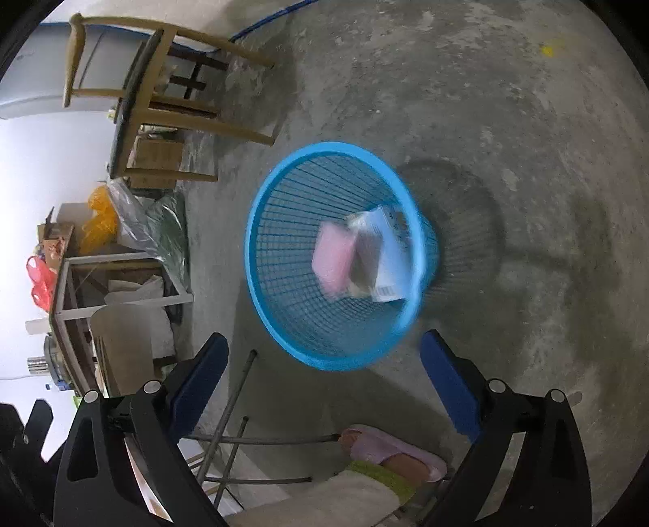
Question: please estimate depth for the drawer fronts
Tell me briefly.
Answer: I don't see any drawer fronts in this image.

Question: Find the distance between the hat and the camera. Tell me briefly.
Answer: The camera can't see the hat from here.

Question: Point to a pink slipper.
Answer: (x=390, y=450)

